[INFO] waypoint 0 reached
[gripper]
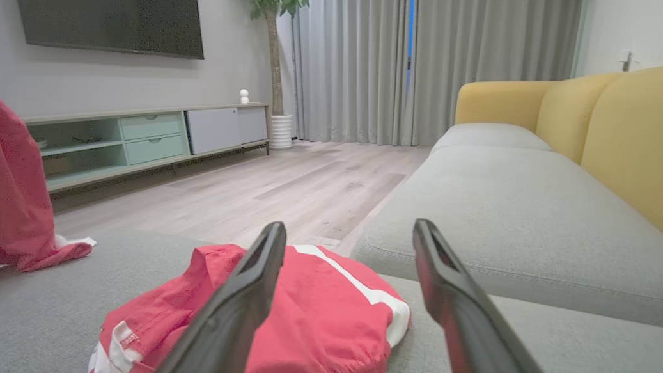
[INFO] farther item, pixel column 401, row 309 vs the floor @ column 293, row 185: floor @ column 293, row 185
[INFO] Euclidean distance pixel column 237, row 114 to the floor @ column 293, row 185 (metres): 0.99
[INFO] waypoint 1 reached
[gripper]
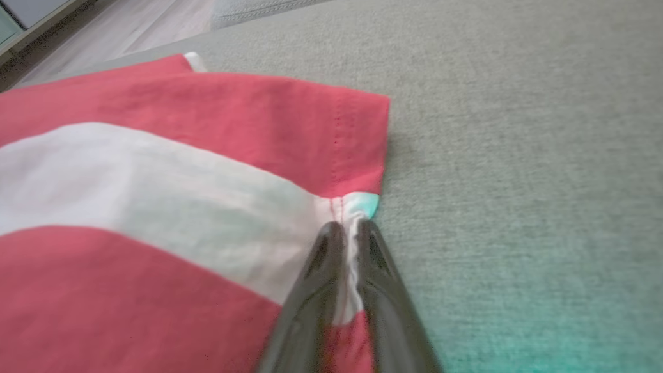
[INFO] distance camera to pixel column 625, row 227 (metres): 0.08
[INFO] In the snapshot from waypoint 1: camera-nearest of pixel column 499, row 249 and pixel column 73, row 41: pixel column 499, row 249
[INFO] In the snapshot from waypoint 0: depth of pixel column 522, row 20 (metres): 2.88
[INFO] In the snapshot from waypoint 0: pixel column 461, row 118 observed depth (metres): 2.55
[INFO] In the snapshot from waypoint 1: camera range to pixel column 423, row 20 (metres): 0.18
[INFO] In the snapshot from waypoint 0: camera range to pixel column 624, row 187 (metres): 0.79
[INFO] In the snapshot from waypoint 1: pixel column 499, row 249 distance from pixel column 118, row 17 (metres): 2.61
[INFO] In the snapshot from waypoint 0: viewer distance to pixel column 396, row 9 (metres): 3.32
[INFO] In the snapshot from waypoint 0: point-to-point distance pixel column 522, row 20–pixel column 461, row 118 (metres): 1.25
